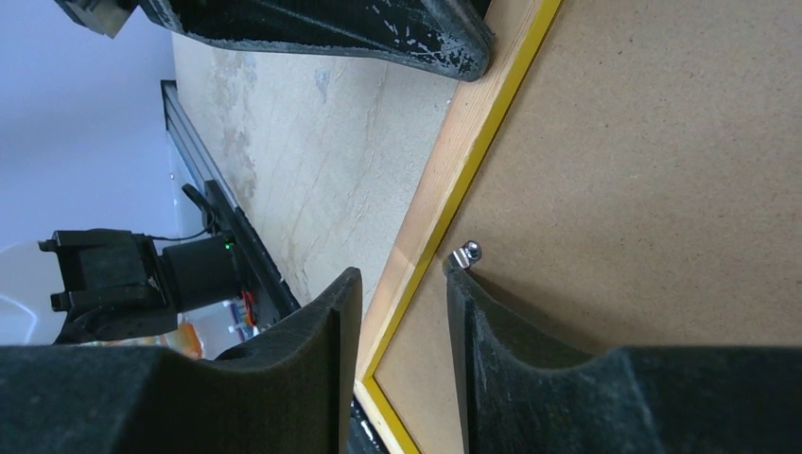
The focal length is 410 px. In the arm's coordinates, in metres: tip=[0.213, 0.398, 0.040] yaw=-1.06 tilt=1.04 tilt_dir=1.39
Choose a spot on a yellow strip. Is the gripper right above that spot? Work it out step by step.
Yellow strip: at (438, 234)
Going straight down, the gripper lands at: (432, 267)
Offset right in the image ≈ 0.002 m
Offset up in the image ≈ 0.015 m
Image right, in the arm's axes = (cos(yaw), sin(yaw)) = (cos(-1.06), sin(-1.06)) = (0.489, -0.872)
Image up, in the arm's axes = (-sin(yaw), cos(yaw)) = (0.872, 0.489)
Move = offset right * image right + offset up * image up = 0.002 * (0.489, -0.872) + 0.015 * (0.872, 0.489) = (0.014, 0.006) m
Goal = tip + move = (0.213, 0.398) + (0.014, 0.006) = (0.227, 0.404) m
Length of the move = sqrt(0.014^2 + 0.006^2) = 0.015 m
Lined up (within 0.02 m)? 0.015 < 0.02, so yes
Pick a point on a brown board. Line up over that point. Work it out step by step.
Brown board: at (627, 213)
Going straight down, the gripper lands at: (432, 267)
Offset right in the image ≈ 0.065 m
Offset up in the image ≈ 0.035 m
Image right, in the arm's axes = (cos(yaw), sin(yaw)) = (cos(-1.06), sin(-1.06)) = (0.489, -0.872)
Image up, in the arm's axes = (-sin(yaw), cos(yaw)) = (0.872, 0.489)
Move = offset right * image right + offset up * image up = 0.065 * (0.489, -0.872) + 0.035 * (0.872, 0.489) = (0.062, -0.040) m
Goal = tip + move = (0.213, 0.398) + (0.062, -0.040) = (0.275, 0.358) m
Length of the move = sqrt(0.062^2 + (-0.040)^2) = 0.074 m
Lined up already (within 0.02 m)? 0.074 >= 0.02, so no
